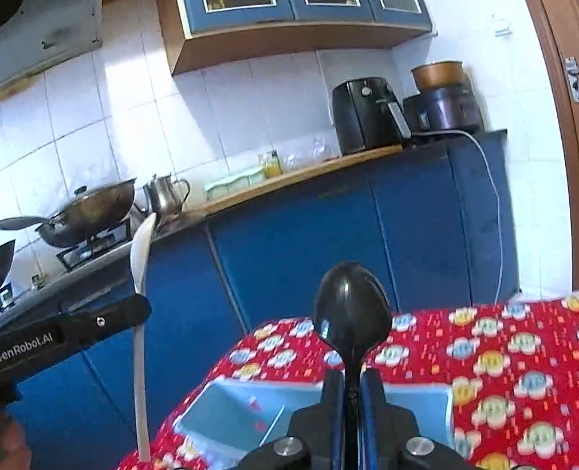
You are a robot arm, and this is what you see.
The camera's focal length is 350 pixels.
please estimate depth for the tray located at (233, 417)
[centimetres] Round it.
It's roughly 26 centimetres from the lens.
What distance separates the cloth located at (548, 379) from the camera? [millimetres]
I'd estimate 248 millimetres.
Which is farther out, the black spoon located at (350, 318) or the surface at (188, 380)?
The surface at (188, 380).
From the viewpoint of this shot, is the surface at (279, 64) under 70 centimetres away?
Nope.
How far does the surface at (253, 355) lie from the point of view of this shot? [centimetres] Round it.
Close to 51 centimetres.
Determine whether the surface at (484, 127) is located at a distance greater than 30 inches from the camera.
Yep.
